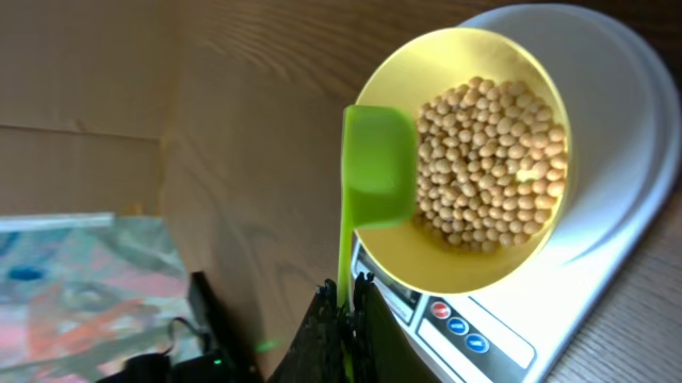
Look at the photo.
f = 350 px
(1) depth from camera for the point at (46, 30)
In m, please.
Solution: Maybe 0.627 m.
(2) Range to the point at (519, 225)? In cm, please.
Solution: The depth is 16.2 cm.
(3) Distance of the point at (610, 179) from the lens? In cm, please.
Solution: Approximately 14.1 cm.
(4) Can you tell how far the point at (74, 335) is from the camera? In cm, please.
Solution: That's 91.7 cm.
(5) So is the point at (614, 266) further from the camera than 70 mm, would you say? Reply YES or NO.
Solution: YES
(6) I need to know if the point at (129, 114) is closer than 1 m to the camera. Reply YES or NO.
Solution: YES
